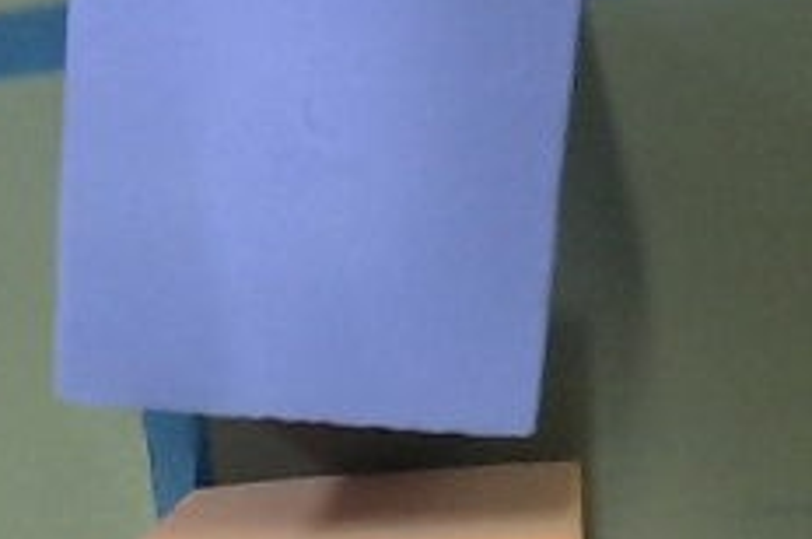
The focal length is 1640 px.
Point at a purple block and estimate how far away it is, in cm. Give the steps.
Location: (316, 75)
Edges: (64, 132), (559, 169)
Size in the image = √((559 − 64)² + (169 − 132)²) = 496 px
True size ≈ 5.5 cm
Depth = focal length × true size / size in the image = 1640 × 5.5 / 496 = 18.2 cm
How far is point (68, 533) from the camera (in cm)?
25.6
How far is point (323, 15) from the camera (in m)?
0.176
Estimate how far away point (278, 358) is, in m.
0.183
